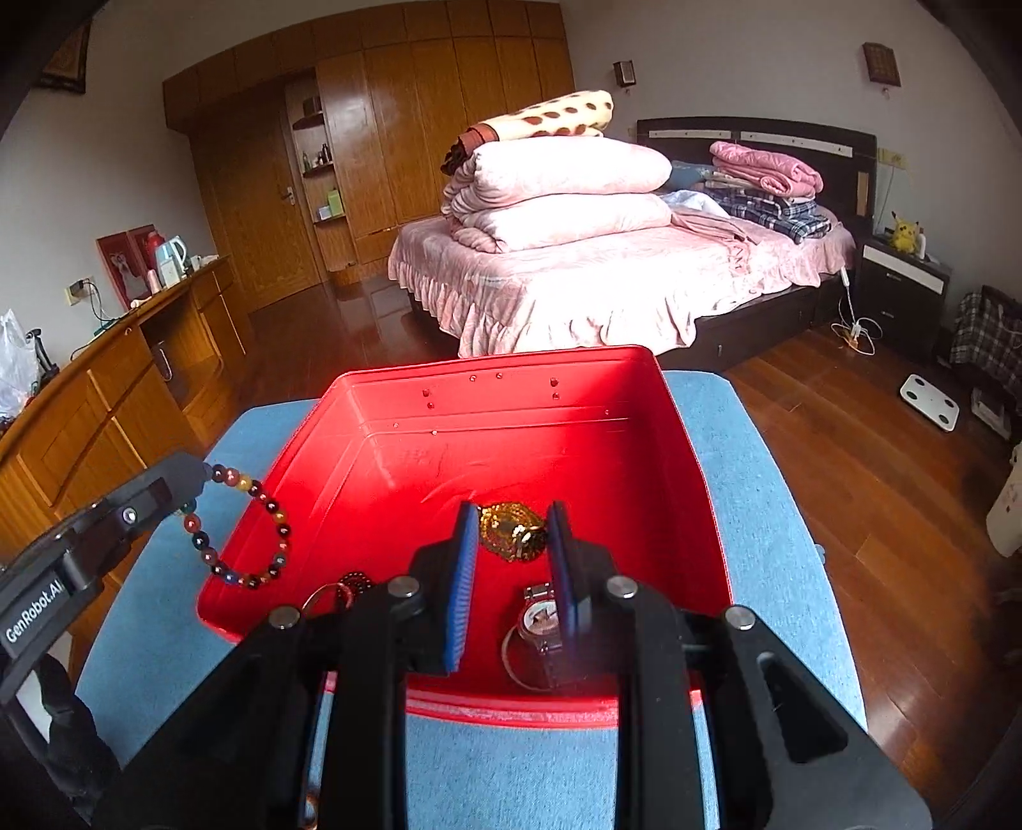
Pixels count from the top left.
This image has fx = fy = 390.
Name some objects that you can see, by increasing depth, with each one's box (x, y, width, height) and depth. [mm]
- red tray: [197, 347, 534, 381], 310 mm
- pink folded quilt: [441, 136, 230, 87], 855 mm
- bed: [388, 117, 488, 254], 893 mm
- pink folded quilt: [452, 193, 219, 60], 968 mm
- pink folded quilt: [710, 141, 113, 56], 997 mm
- plaid folded blanket: [714, 192, 118, 52], 1065 mm
- plaid folded blanket: [717, 189, 101, 29], 1114 mm

